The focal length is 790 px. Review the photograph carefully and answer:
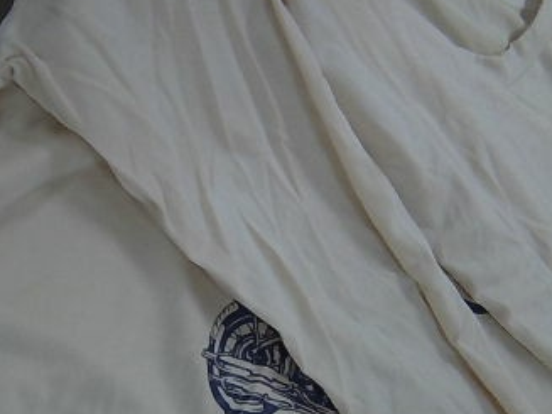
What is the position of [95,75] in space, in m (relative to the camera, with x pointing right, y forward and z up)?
(-0.067, 0.293, 0.049)

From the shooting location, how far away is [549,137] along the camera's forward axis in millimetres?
489

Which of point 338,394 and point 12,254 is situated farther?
point 338,394

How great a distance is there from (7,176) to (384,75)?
8.23 inches

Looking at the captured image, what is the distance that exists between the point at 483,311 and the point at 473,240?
0.04m

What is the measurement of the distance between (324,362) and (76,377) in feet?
0.38

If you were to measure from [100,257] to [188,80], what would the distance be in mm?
83

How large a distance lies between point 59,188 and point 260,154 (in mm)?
96

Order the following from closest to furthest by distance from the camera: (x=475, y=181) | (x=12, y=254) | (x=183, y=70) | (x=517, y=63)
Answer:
(x=12, y=254) < (x=183, y=70) < (x=475, y=181) < (x=517, y=63)

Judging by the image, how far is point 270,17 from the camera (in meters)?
0.36

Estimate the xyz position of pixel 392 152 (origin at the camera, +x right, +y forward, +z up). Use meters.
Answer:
(0.056, 0.394, 0.026)

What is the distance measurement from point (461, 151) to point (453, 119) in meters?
0.02

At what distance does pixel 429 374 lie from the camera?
15.39 inches

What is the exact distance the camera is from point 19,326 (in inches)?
10.35

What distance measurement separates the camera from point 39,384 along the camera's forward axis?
264 mm

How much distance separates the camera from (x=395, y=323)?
1.257 ft

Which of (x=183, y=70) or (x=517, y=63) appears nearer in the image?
(x=183, y=70)

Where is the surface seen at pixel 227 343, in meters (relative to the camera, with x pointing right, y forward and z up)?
(-0.020, 0.319, -0.056)

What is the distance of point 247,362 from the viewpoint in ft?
1.06

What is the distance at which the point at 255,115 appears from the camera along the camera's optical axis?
346 millimetres

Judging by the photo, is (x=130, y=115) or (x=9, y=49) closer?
(x=9, y=49)

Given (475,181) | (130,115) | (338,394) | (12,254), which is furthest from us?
(475,181)

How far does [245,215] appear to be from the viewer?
331 millimetres
